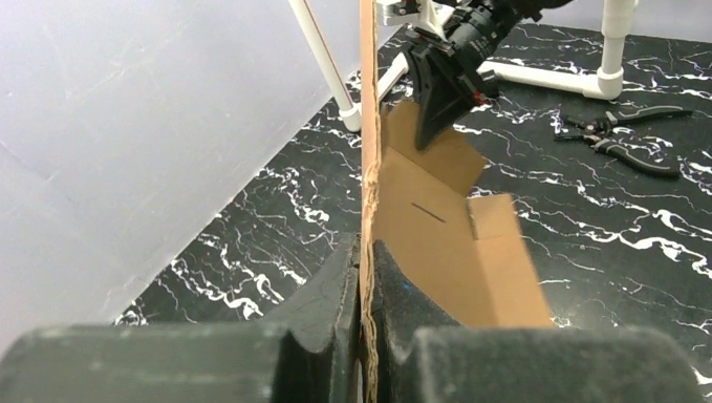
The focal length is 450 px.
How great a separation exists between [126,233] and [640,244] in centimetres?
70.3

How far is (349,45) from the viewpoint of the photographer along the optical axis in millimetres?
897

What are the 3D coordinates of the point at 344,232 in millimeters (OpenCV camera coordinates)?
(-16, 46, 676)

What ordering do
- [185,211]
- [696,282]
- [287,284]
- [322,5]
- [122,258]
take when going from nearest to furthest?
1. [696,282]
2. [287,284]
3. [122,258]
4. [185,211]
5. [322,5]

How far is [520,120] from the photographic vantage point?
0.692 m

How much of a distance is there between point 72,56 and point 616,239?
706 millimetres

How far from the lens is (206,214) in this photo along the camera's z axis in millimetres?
785

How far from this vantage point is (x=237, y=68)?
74.1cm

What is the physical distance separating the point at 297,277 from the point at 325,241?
6.6 centimetres

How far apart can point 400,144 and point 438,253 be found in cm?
13.5

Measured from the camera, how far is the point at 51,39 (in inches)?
21.81

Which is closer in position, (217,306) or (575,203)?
(575,203)

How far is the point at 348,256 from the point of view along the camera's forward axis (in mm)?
121

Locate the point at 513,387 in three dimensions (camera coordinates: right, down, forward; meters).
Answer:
(0.011, 0.013, 0.031)

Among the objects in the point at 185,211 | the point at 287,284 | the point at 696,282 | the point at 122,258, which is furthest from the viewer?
the point at 185,211

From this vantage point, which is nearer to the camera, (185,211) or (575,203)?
(575,203)

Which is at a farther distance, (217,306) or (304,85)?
(304,85)

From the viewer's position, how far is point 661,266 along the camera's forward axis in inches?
19.27

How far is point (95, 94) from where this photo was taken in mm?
608

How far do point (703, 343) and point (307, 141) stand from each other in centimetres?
64.1

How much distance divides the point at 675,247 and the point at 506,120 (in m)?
0.302

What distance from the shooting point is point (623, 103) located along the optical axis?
644mm

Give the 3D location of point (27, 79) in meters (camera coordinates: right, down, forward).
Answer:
(-0.395, -0.147, 0.550)
